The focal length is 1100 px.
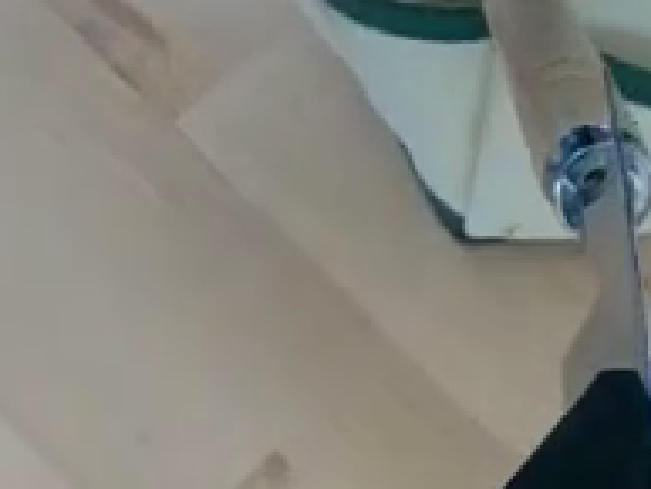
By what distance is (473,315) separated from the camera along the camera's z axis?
1.078ft

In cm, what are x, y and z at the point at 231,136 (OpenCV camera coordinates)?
(-2.8, -3.4, 35.5)

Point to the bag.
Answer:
[612,48]

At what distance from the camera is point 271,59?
1.181 feet

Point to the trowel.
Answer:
(581, 116)

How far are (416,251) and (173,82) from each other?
0.315 ft

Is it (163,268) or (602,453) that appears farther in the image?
(163,268)

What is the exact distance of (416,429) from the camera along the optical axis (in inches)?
12.69

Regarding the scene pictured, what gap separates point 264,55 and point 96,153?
0.198 feet

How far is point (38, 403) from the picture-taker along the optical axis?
341mm

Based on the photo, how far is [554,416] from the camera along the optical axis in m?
0.317

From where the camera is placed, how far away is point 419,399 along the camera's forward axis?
0.324m

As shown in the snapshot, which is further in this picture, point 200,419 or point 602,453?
point 200,419

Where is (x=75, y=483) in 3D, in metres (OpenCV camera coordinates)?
(-0.070, 0.069, 0.334)

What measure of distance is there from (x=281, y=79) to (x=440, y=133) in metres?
0.103

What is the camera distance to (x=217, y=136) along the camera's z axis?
35.6 cm

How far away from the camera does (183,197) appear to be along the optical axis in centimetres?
35.2

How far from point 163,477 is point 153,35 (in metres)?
0.140
